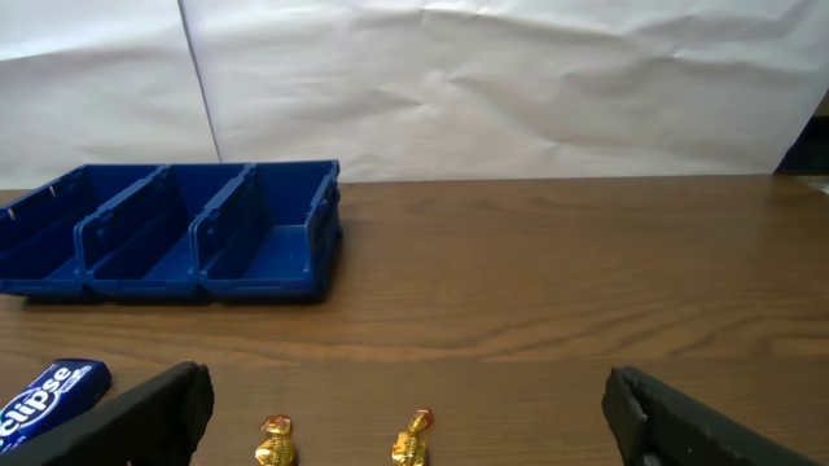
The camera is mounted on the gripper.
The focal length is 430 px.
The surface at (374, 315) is 0.00 metres above the table.
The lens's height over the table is 0.24 metres.
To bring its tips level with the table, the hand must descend 0.17 metres.
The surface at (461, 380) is 0.00 metres above the table.
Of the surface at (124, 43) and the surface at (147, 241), the surface at (124, 43) is higher.
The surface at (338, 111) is 0.11 metres above the table.
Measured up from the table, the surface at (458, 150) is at 0.05 metres.
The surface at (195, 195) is 0.04 metres above the table.
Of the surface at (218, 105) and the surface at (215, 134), the surface at (215, 134) is lower.
